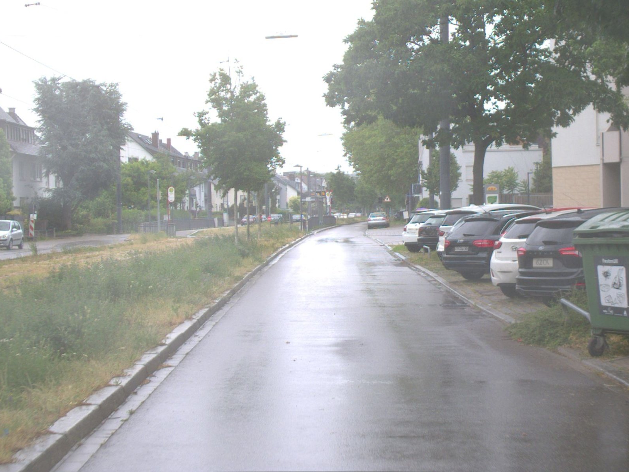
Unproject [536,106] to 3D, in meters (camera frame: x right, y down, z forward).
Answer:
(7.27, -4.20, 44.11)

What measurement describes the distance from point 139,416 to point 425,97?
105ft

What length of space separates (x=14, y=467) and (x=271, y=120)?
115ft

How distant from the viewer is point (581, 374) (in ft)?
41.5

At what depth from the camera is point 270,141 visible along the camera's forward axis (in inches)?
1698

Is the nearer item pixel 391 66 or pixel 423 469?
pixel 423 469

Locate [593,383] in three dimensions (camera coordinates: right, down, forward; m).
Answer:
(2.45, 1.29, 11.87)

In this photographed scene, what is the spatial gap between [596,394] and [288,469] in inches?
169

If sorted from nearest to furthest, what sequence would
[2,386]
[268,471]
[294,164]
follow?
1. [268,471]
2. [2,386]
3. [294,164]

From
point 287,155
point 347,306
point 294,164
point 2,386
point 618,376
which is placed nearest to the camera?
point 2,386

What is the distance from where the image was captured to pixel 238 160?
42.1m

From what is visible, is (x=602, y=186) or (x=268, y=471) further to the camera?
(x=602, y=186)

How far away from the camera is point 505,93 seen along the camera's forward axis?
136ft

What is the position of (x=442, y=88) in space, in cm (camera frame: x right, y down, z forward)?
(377, -430, 3959)

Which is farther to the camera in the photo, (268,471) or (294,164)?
(294,164)

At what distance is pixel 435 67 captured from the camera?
38.8 m

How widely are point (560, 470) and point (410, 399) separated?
2.89 metres

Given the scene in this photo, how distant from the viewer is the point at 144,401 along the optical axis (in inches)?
429

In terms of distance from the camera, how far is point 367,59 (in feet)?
136

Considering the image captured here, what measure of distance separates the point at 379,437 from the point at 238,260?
23232 millimetres

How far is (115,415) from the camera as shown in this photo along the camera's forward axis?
9.80 meters

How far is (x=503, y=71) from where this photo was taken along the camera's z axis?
131 feet

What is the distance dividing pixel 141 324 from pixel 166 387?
4300 millimetres
